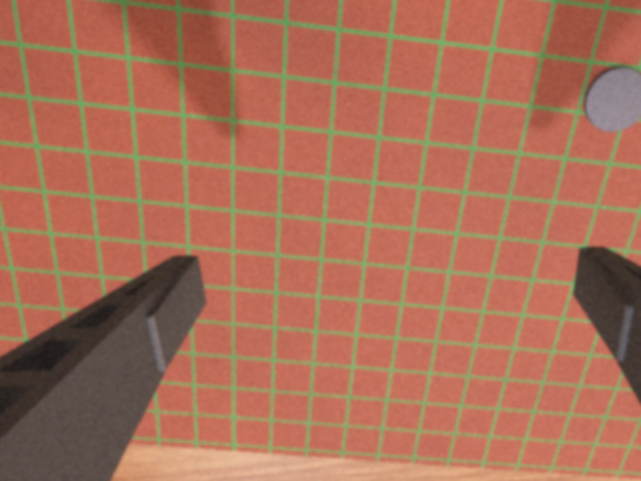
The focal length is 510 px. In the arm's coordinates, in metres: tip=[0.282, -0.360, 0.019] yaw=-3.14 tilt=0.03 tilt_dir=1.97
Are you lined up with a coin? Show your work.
Coin: pixel (616, 98)
Going straight down, the gripper lands at: (386, 189)
Error right in the image: about 0.076 m
Error up in the image: about 0.031 m
Image right, in the arm's axes = (cos(yaw), sin(yaw)) = (cos(-3.14), sin(-3.14)) = (-1.000, -0.002)
Image up, in the arm's axes = (-sin(yaw), cos(yaw)) = (0.002, -1.000)
Move = error right * image right + error up * image up = 0.076 * (-1.000, -0.002) + 0.031 * (0.002, -1.000) = (-0.076, -0.031) m
New position = tip + move = (0.282, -0.360) + (-0.076, -0.031) = (0.206, -0.391) m
Distance to move = sqrt((-0.076)^2 + (-0.031)^2) = 0.082 m
Lined up (within 0.02 m)? 0.082 >= 0.02, so no
